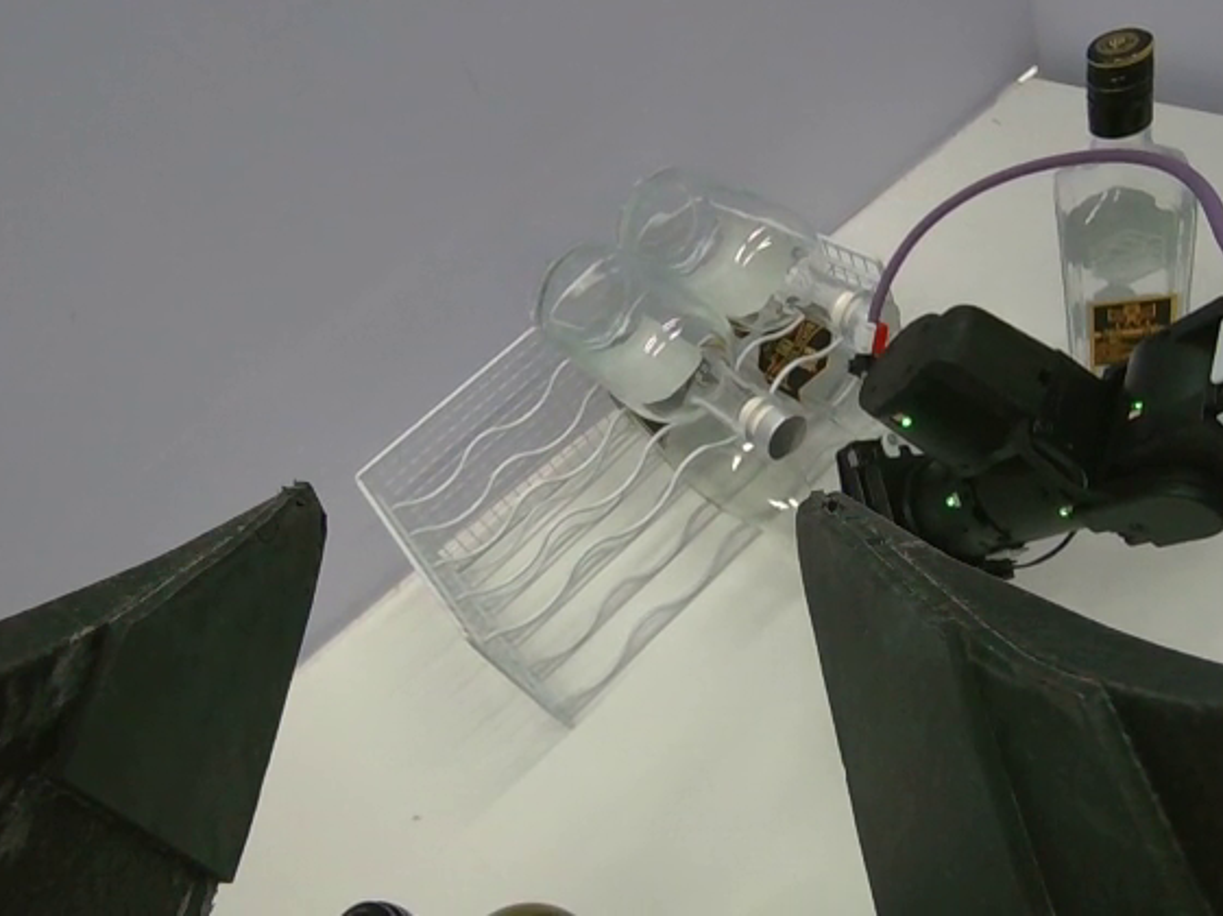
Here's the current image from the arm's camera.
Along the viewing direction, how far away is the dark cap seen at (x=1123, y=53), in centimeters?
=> 41.1 centimeters
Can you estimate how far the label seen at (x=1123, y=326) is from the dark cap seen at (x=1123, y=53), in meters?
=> 0.164 meters
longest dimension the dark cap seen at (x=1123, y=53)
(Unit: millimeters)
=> 51 millimeters
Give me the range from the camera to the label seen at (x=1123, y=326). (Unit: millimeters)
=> 503 millimeters
